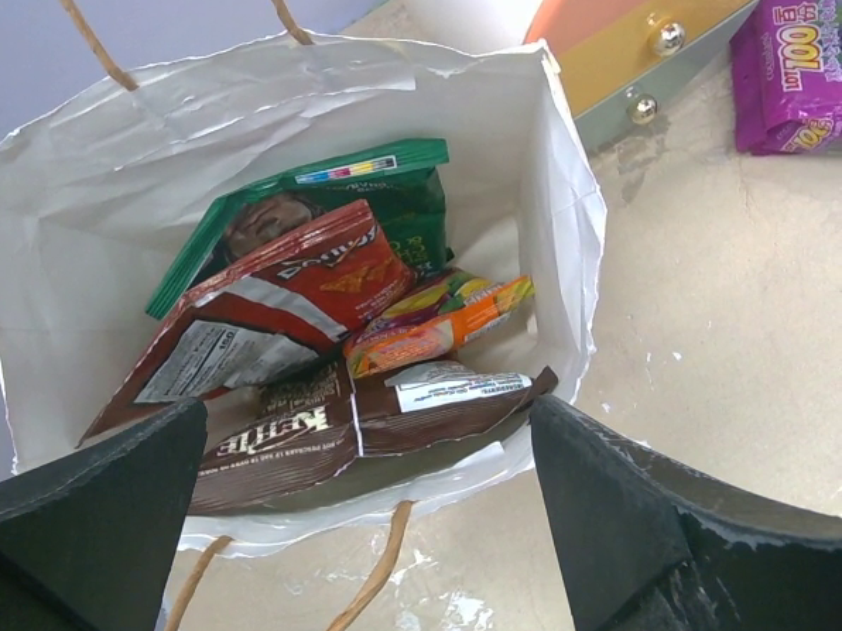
Question: What's the left-right separation from the fingertips to the green packet @ (394, 175), in m?
Answer: right 0.008 meters

Question: Tool tip moves 0.1 meters along its heading. Still short of the green packet @ (394, 175) afterwards?
Answer: yes

Question: fingertips to the bag @ (71, 219), forward component along the tool axis only, in m?
Answer: approximately 0.133 meters

Question: lateral delta fingertips to the bag @ (71, 219)
Use m.
Answer: left 0.150 meters

